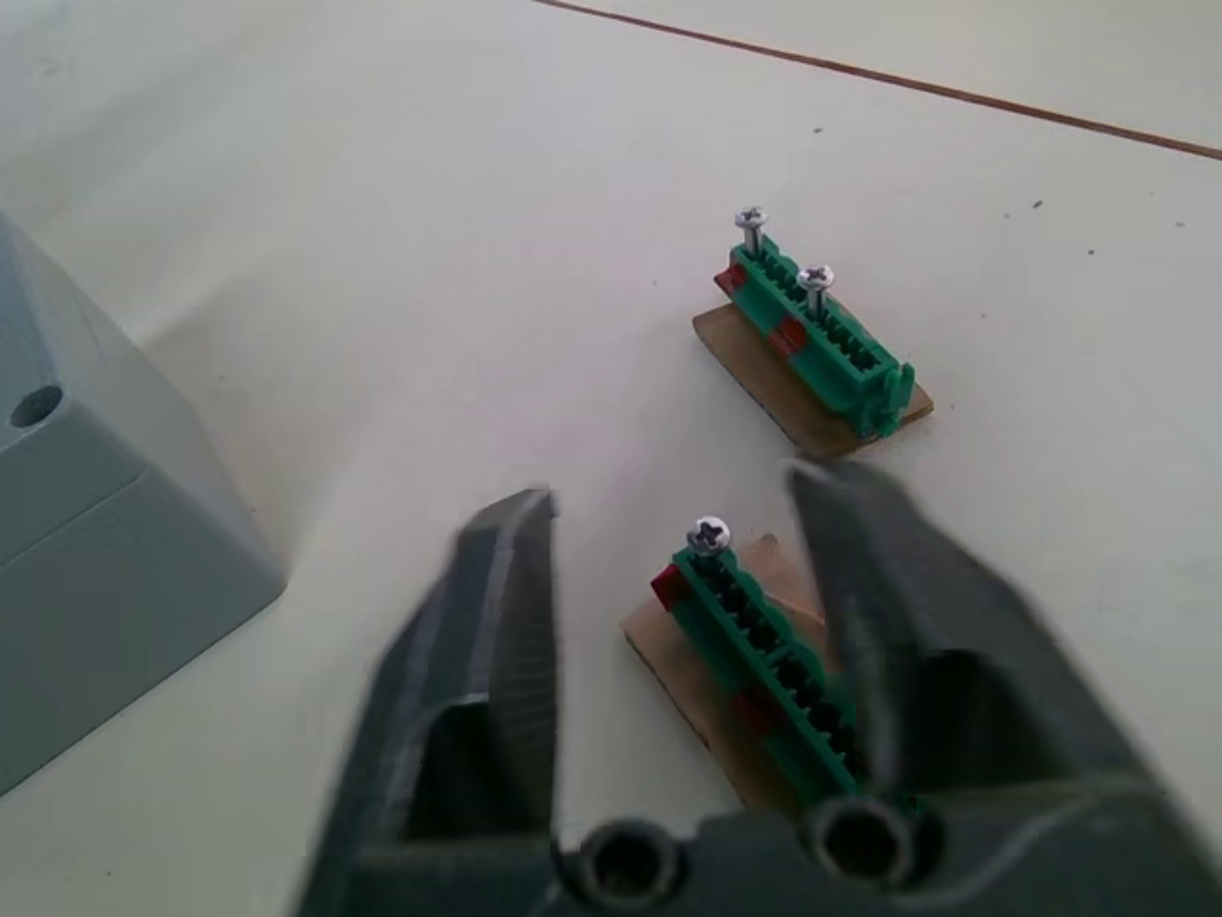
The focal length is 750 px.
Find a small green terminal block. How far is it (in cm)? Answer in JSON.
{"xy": [833, 354], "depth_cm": 12.9}
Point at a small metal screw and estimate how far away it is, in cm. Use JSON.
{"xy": [753, 218], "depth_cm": 14.9}
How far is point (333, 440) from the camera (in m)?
0.16
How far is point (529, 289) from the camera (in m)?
0.17
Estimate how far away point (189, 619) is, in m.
0.13
